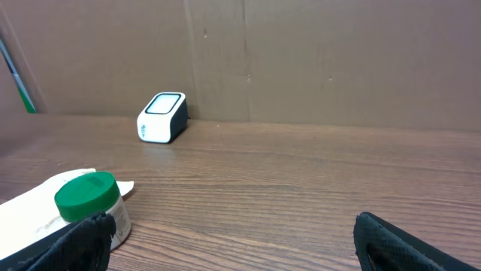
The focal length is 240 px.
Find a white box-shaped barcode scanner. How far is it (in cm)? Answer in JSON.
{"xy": [162, 117], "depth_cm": 55.6}
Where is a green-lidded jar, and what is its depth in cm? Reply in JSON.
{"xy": [87, 196], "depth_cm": 27.8}
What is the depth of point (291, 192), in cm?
38.7
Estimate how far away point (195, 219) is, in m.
0.349
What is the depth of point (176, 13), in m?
0.588
